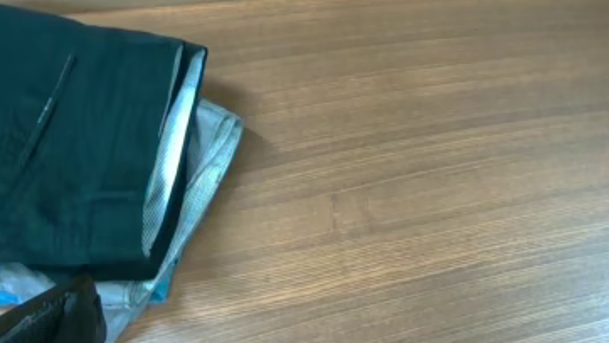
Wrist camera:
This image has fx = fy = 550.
how far do the fingers have to go forward to get to the dark teal garment at (x=9, y=135)
Round it.
about 31 cm
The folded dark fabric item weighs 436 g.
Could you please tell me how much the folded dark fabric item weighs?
436 g
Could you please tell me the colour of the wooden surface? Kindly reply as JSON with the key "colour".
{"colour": "brown"}
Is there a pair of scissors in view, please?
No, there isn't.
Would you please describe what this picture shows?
Folded dark teal and light grey fabric items lie at the left side of a brown wood-grain surface, with a black gripper part visible in the lower left corner.
